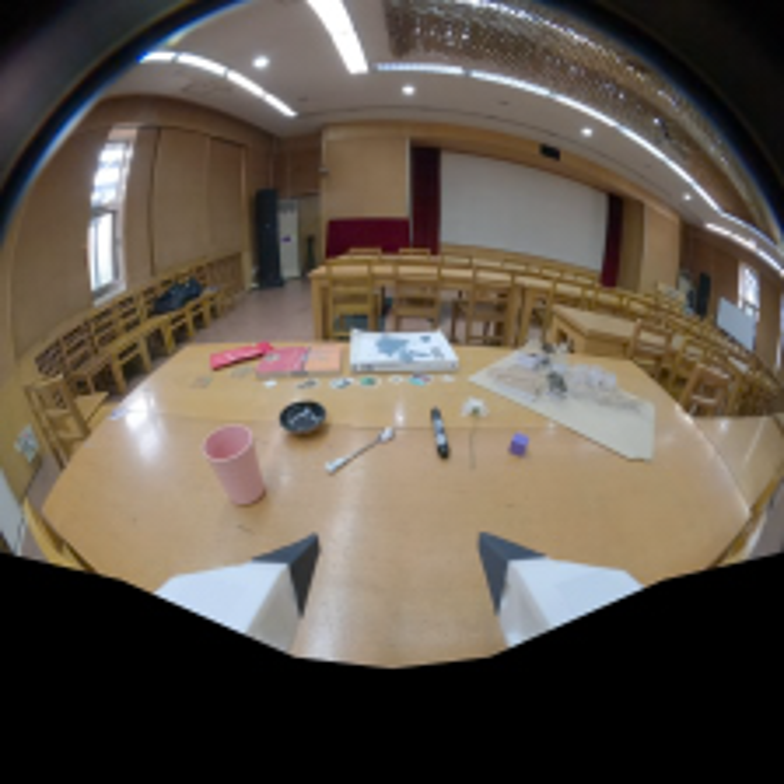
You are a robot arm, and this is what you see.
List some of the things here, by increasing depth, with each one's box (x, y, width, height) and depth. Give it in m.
- pink cup: [203, 424, 63, 80], 0.418 m
- black bowl: [280, 402, 46, 32], 0.588 m
- pink book: [256, 346, 52, 32], 0.792 m
- orange book: [304, 346, 39, 28], 0.814 m
- white box: [350, 329, 108, 45], 0.820 m
- pink book: [210, 343, 63, 28], 0.828 m
- wooden chair: [392, 256, 49, 76], 2.444 m
- wooden chair: [326, 256, 56, 84], 2.530 m
- wooden chair: [452, 266, 62, 80], 2.848 m

